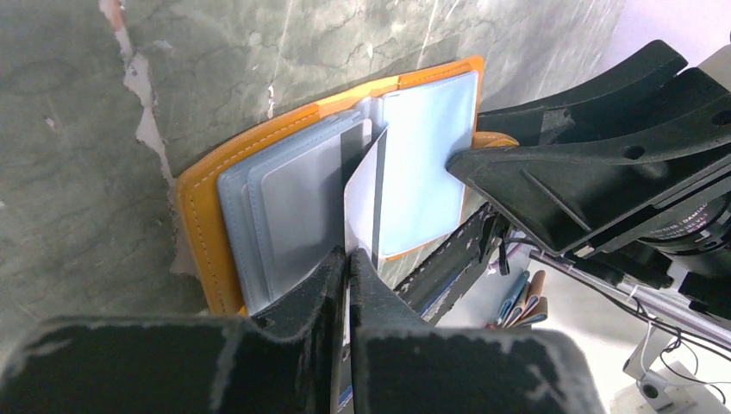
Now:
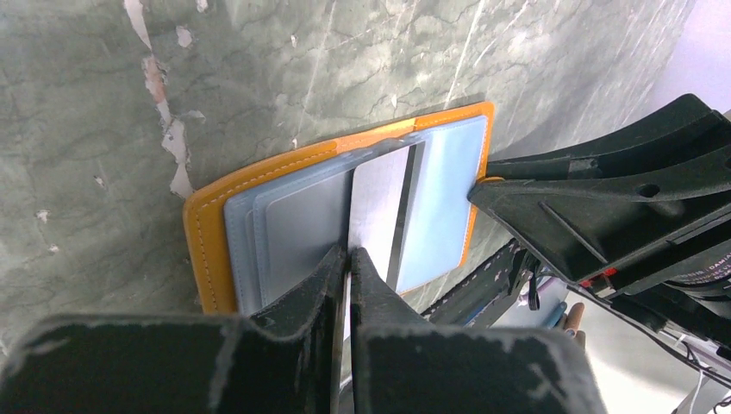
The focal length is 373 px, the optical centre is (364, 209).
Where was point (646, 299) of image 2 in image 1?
[607, 256]
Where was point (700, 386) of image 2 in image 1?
[648, 336]
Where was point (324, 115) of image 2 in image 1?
[300, 61]
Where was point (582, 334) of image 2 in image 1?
[544, 300]
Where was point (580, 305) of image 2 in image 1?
[541, 273]
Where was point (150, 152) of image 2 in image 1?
[110, 90]
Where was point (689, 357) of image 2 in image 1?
[639, 310]
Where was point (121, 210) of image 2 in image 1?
[80, 160]
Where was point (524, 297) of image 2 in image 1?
[493, 266]
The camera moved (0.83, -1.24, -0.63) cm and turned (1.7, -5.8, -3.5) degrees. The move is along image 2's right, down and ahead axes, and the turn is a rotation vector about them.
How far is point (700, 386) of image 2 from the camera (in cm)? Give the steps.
Match in image 1: (648, 336)
Lens distortion: small
Without the rotation = (648, 336) rotated by (-1.7, 5.8, 3.5) degrees = (707, 381)
Parallax in x = 707 - 700 = 7 px, too small to triangulate
Depth by eye ~ 63.7 cm
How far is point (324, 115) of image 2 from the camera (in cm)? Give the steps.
Match in image 1: (300, 61)
Lens distortion: small
Without the rotation = (300, 61) rotated by (-1.7, 5.8, 3.5) degrees = (347, 73)
Parallax in y = 73 - 115 = -42 px
Pixels from centre = 73 - 209 = -136 px
Depth = (focal length * move down - pixels from centre * move ahead) / parallax = (373 * (-1.24) - (-136) * (-0.63)) / (-42) = (-462.52 - 85.68) / (-42) = -548.2 / (-42) = 13.1 cm
